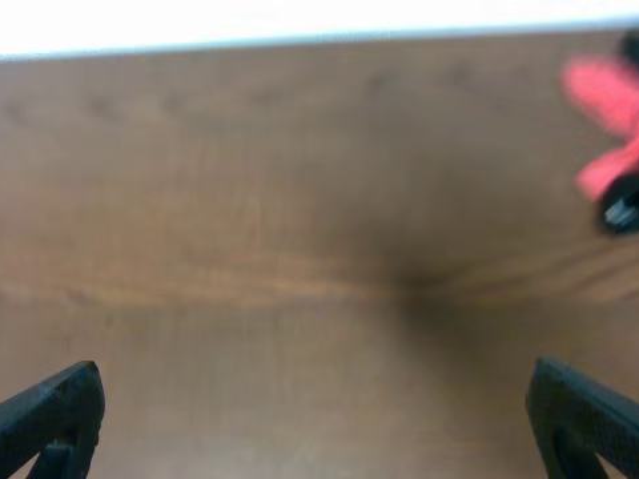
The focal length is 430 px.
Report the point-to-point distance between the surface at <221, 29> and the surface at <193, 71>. 6 cm
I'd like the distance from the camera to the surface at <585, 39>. 49 cm
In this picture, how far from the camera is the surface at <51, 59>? 54 cm
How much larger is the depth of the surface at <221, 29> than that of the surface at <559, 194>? 11 cm
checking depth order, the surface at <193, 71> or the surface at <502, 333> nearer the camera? The surface at <502, 333>
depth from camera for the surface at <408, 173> 43 cm
